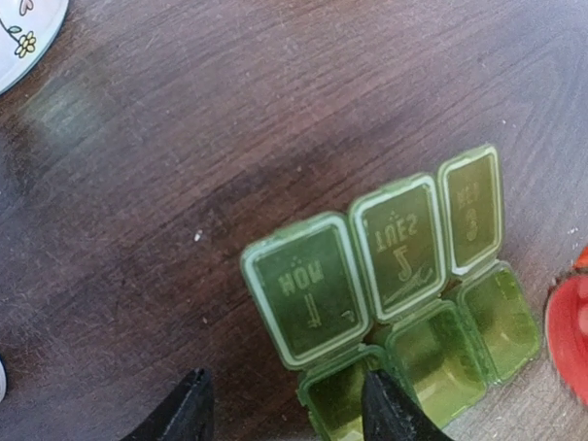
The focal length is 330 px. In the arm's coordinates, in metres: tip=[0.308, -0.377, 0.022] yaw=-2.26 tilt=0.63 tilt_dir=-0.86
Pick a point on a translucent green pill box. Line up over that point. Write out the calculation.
Translucent green pill box: at (336, 281)
Going straight down, the gripper lands at: (285, 377)
Offset right in the picture ≈ 0.011 m
Offset up in the picture ≈ 0.034 m
Picture right, in the arm's axes = (cos(yaw), sin(yaw)) = (cos(-2.26), sin(-2.26)) = (-0.636, -0.772)
Picture up, in the arm's axes = (-sin(yaw), cos(yaw)) = (0.772, -0.636)
Move = offset right × picture right + offset up × picture up = 0.011 × (-0.636, -0.772) + 0.034 × (0.772, -0.636) = (0.019, -0.030) m
Target = tip + move = (0.308, -0.377) + (0.019, -0.030) = (0.327, -0.407) m
Distance to move = √(0.019² + (-0.030)²) = 0.036 m
Lined up before moving (within 0.02 m)? 0.036 ≥ 0.02, so no
